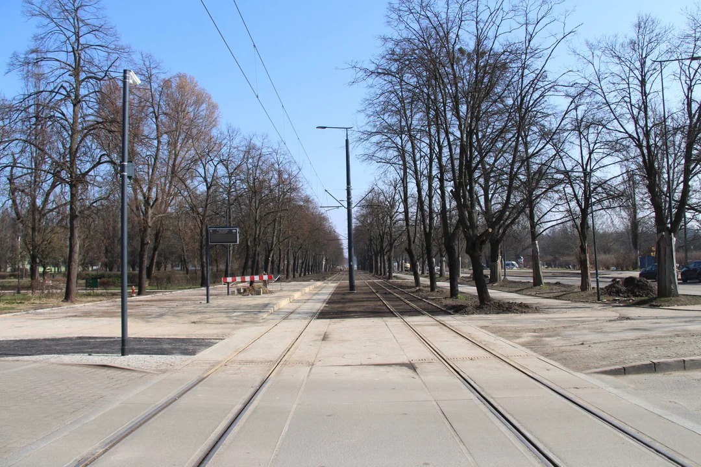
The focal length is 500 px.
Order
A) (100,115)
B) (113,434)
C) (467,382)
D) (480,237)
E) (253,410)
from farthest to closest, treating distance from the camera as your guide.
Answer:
(100,115) > (480,237) > (467,382) > (253,410) > (113,434)

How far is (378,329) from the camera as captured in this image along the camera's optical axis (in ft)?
47.3

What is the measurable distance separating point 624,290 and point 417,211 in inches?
817

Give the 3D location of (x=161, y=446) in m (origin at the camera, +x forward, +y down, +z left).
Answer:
(5.04, 2.14, 1.90)

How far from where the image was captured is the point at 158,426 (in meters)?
5.70

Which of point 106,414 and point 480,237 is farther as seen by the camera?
point 480,237

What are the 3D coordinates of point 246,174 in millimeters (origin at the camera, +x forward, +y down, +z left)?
(48125, -5639, 9939)

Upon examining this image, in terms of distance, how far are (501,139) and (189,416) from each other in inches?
665

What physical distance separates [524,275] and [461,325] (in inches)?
2045

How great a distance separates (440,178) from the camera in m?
23.1

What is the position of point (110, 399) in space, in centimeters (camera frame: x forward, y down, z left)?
(686, 227, 329)

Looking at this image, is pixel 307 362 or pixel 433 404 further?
pixel 307 362

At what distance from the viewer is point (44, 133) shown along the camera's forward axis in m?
22.3

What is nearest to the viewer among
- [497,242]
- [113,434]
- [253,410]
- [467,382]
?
[113,434]

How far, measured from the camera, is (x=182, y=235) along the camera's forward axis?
56.4m

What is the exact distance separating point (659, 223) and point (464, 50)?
1020 cm

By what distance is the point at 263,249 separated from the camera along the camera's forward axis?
70.3 m

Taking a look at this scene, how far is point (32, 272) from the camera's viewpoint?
1532 inches

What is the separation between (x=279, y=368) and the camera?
8.99 meters

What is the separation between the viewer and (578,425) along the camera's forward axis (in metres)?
5.52

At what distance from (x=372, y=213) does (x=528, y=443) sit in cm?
5339

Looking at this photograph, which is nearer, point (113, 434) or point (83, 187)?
point (113, 434)

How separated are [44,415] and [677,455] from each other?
6.84m
